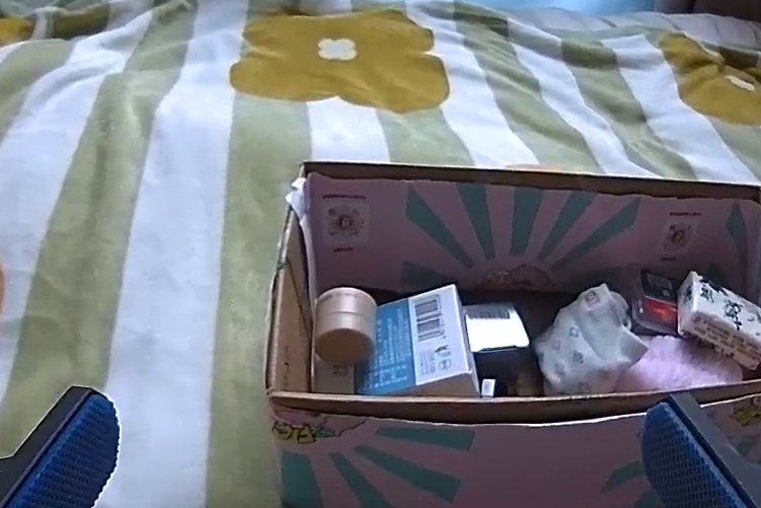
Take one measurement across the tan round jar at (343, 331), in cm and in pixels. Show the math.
Real span ~ 4.4 cm
Edge pixels: (342, 368), (345, 287)
Span in the image = sqrt((345 - 342)**2 + (368 - 287)**2) = 81 px
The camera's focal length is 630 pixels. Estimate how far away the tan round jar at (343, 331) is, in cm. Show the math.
Distance = focal length * real span / span in the image = 630 * 4.4 / 81 = 34.2 cm
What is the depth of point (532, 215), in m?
0.38
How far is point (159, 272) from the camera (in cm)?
37.8
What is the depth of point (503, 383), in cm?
34.7
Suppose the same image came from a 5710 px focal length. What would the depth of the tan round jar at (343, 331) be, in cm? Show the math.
Distance = focal length * real span / span in the image = 5710 * 4.4 / 81 = 310.2 cm
